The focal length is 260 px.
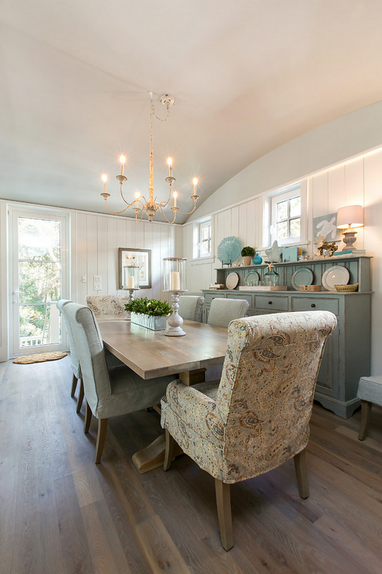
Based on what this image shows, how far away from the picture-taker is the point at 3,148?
9.30 ft

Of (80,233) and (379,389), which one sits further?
(80,233)

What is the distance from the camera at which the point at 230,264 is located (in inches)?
150

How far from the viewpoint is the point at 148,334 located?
78.9 inches

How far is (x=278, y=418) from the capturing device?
1091 mm

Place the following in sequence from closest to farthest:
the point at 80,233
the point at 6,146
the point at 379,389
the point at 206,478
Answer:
1. the point at 206,478
2. the point at 379,389
3. the point at 6,146
4. the point at 80,233

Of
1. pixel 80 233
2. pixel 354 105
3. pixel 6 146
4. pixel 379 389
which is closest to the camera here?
pixel 379 389

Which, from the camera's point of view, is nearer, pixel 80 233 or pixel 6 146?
pixel 6 146

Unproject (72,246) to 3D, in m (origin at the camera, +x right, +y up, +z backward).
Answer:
(-1.92, 0.65, -4.22)

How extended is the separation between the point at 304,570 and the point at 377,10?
9.70 feet

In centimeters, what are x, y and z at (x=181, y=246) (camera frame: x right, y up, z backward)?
(-19, 81, -517)

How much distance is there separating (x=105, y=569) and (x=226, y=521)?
0.50 m

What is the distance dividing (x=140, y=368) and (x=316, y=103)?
2.76 metres

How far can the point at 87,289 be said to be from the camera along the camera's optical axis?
14.1 feet

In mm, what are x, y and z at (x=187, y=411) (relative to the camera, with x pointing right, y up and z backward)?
(-15, -570, -1187)

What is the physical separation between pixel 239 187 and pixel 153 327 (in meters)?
2.55

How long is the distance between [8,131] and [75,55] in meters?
1.21

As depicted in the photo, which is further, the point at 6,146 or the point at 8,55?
the point at 6,146

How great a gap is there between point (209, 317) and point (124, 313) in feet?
3.84

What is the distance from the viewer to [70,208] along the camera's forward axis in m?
4.16

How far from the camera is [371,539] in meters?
1.13

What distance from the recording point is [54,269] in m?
4.23

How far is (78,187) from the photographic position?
369cm
